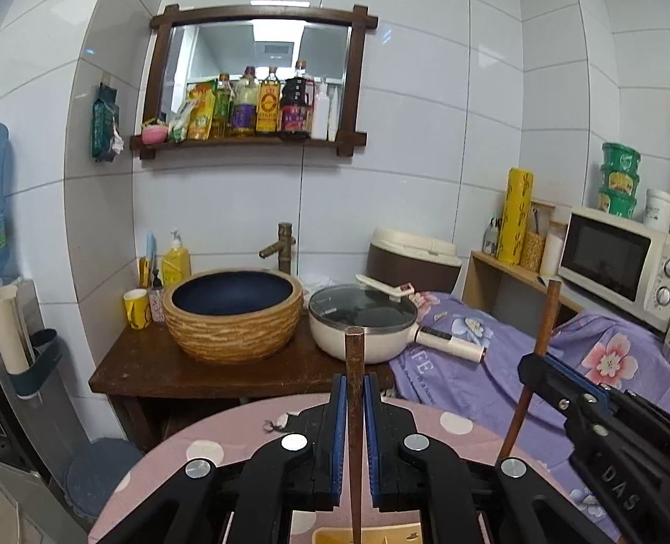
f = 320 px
### How far away does pixel <231, 292> sit from the point where this was shot?
Measured from the camera, pixel <231, 292> is 94.3 cm away.

### How far off is the microwave at <623, 264> from whoever took this picture?
The microwave at <623, 264> sits 59.7 cm from the camera.

### What depth does the camera see the pink dotted cloth at <460, 425> at?
The range from the camera to the pink dotted cloth at <460, 425> is 54.6 cm.

### Give me the range from the camera to the purple floral cloth at <613, 367>.
The scene depth at the purple floral cloth at <613, 367> is 50.9 cm.

### The brown wooden chopstick at <355, 367> further away than pixel <585, 231>? (yes/no)
no

### Give the depth of pixel <356, 241> relative to the camera.
Along the camera's viewing axis, pixel <356, 241> is 111.4 cm out.

### What's the camera's distance to pixel <95, 261>?
The scene depth at pixel <95, 261> is 67.9 cm.

### Find the distance between pixel <279, 161> and the camera.
From the lens, pixel <279, 161> is about 98.1 cm away.

